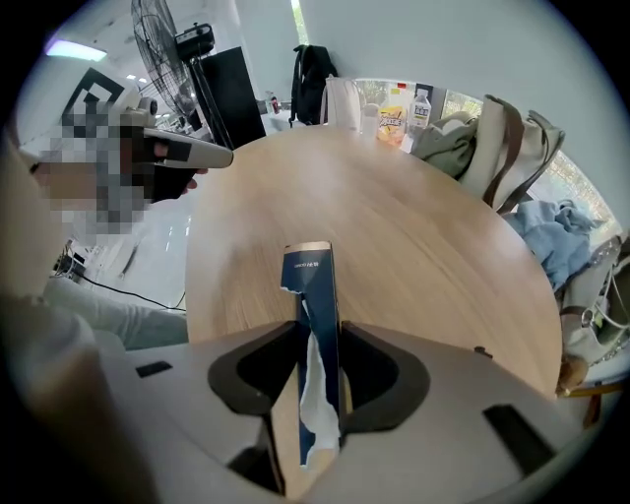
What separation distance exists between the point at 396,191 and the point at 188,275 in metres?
0.348

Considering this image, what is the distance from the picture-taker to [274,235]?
19.9 centimetres

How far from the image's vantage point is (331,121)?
481 millimetres

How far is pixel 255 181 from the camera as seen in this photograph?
292mm

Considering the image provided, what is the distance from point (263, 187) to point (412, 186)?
0.905 ft

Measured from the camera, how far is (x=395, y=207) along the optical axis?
0.198 m

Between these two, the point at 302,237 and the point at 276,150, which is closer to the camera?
the point at 302,237

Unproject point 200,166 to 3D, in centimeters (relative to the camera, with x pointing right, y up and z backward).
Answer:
(-12.7, 9.1, -12.4)

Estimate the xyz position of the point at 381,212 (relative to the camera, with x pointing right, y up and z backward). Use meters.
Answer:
(0.088, 0.054, -0.196)

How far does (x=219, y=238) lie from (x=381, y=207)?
253mm

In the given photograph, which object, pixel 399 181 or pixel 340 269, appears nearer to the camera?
pixel 340 269

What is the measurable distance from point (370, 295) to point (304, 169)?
271mm

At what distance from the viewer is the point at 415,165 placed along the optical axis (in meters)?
0.254

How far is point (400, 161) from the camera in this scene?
267mm

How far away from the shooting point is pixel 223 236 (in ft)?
0.697

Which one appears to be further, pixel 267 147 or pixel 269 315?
pixel 267 147

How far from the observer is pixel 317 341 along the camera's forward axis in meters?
0.090

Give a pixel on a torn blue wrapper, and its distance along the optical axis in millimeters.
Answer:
(313,294), 100 millimeters
